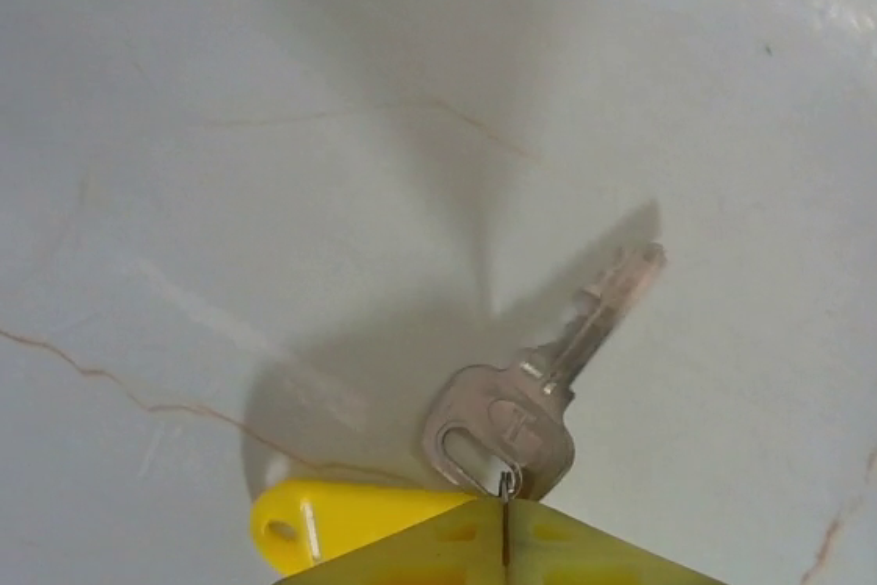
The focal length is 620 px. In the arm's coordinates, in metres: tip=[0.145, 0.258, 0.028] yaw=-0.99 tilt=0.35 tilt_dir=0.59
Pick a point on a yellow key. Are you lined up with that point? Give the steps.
Yellow key: at (524, 405)
Going straight down, the gripper lands at: (505, 492)
Offset right in the picture ≈ 0.004 m
Offset up in the picture ≈ 0.014 m
Picture right, in the arm's axes = (cos(yaw), sin(yaw)) = (cos(-0.99), sin(-0.99)) = (0.549, -0.836)
Picture up, in the arm's axes = (-sin(yaw), cos(yaw)) = (0.836, 0.549)
Move = offset right · picture right + offset up · picture up = 0.004 · (0.549, -0.836) + 0.014 · (0.836, 0.549) = (0.014, 0.004) m
New position = tip + move = (0.145, 0.258) + (0.014, 0.004) = (0.159, 0.262) m
Distance to move = √(0.014² + 0.004²) = 0.015 m
Lined up (within 0.02 m)? 0.015 < 0.02, so yes
